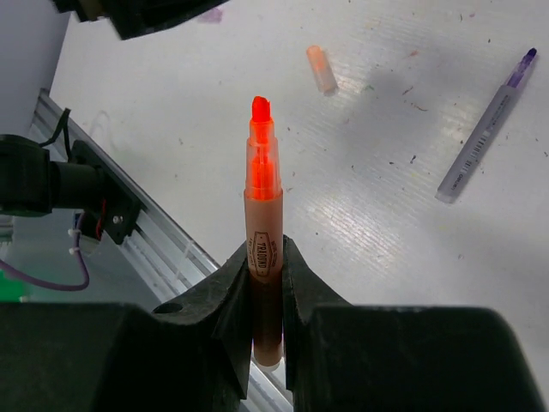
- Ignore everything else; how wide is the orange pen at (263, 186)? Round it.
- 1 cm
- How far back from the lens is the orange pen at (263, 186)? Round it.
- 9 cm
